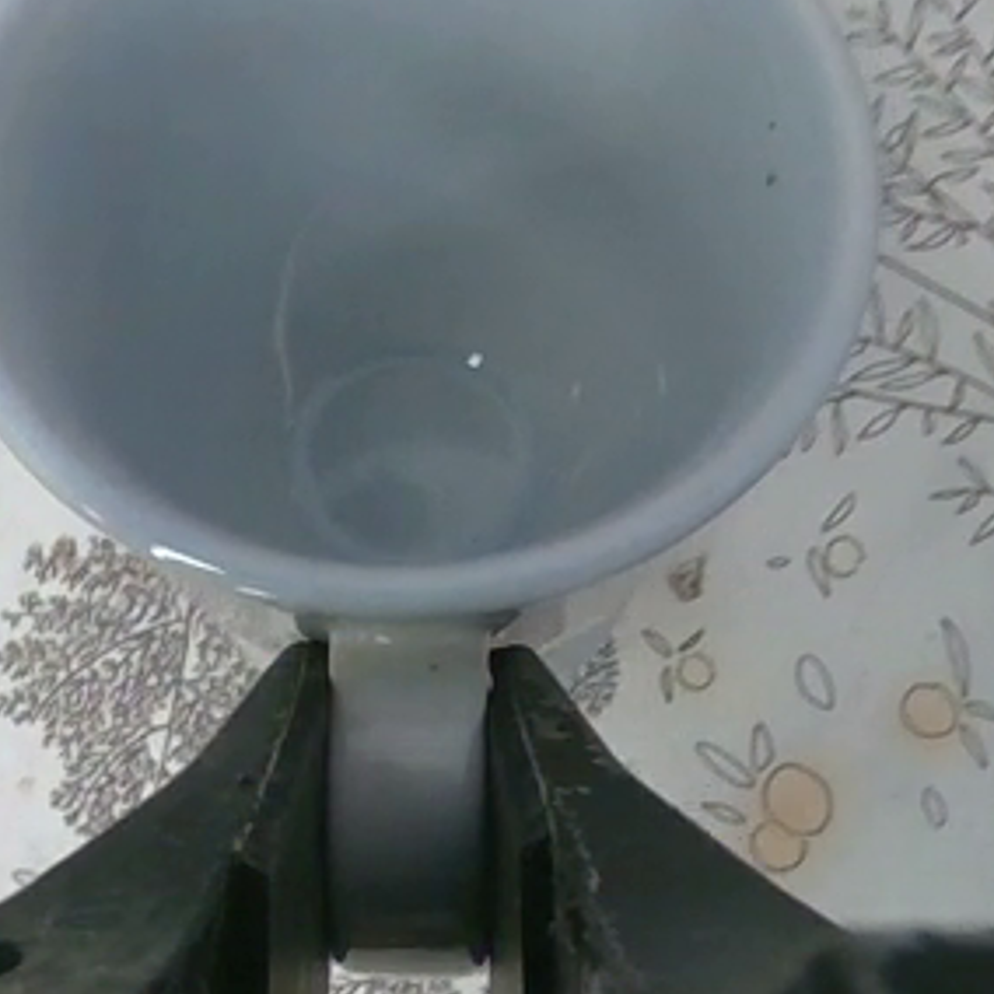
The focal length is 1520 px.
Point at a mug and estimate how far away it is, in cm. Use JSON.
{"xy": [397, 187], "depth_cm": 17.2}
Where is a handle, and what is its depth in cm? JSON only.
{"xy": [407, 670], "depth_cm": 13.4}
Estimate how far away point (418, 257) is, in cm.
17.8
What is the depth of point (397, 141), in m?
0.17
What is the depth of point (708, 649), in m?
0.23
